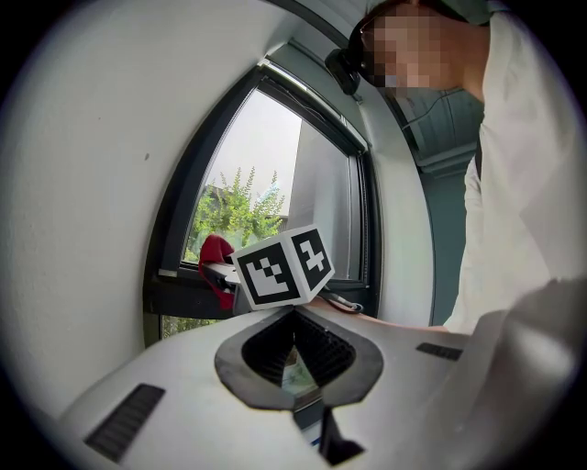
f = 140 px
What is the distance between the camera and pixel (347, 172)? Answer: I'd say 759 mm.
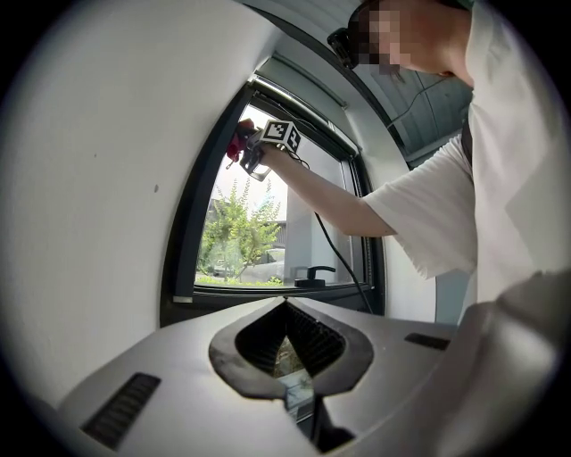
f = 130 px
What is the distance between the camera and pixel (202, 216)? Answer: I'd say 227 mm.
